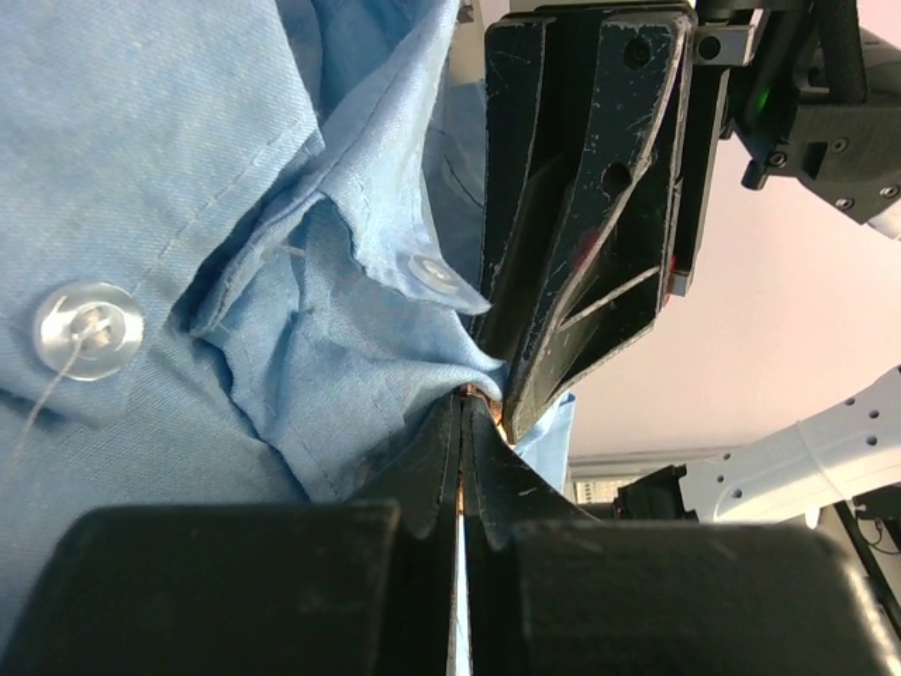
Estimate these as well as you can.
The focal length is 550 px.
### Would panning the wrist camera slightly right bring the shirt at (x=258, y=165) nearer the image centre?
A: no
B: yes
A

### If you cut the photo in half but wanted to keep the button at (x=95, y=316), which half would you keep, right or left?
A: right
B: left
B

